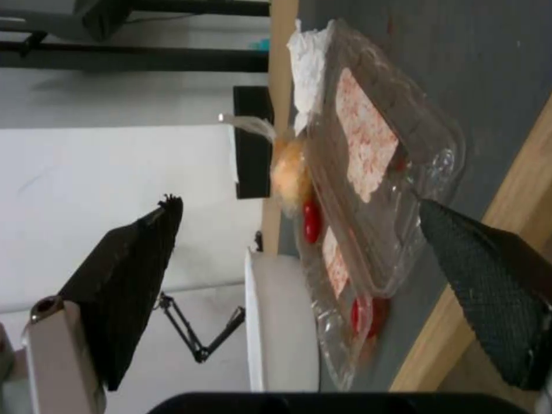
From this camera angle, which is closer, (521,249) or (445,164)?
(521,249)

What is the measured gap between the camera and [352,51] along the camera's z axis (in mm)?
278

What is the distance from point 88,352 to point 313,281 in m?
0.28

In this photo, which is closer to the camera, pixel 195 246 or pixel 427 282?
pixel 427 282

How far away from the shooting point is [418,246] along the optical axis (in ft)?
0.64

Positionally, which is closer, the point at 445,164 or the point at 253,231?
the point at 445,164

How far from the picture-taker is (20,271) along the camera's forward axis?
3.293 ft

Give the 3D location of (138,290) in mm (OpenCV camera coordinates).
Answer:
(-45, 20, 94)

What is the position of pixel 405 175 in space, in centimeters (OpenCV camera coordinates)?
(9.4, -1.7, 20.6)

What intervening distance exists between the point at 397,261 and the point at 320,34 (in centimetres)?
22.4

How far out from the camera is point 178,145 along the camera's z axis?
2.928 ft

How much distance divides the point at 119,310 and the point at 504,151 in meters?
0.17

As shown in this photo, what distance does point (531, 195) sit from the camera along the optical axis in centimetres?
12.4

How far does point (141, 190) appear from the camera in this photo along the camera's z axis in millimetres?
945

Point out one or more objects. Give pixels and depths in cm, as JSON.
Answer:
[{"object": "tray", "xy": [378, 171], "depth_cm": 22.1}]

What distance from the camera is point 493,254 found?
0.08 m

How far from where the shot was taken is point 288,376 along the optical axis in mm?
393
